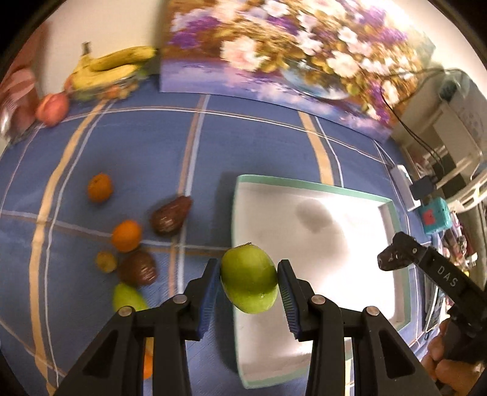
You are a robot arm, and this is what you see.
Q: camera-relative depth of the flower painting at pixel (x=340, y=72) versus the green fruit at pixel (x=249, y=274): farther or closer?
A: farther
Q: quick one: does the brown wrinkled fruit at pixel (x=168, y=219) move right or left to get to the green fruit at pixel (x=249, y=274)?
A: right
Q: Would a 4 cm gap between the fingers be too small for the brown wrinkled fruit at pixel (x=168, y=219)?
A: no
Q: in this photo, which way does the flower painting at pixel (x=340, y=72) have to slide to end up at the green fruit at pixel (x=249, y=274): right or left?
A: left
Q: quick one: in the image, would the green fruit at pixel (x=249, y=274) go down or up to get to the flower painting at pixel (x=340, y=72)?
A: up
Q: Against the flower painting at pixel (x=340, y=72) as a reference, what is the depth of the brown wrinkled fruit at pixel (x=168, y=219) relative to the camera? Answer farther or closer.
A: closer
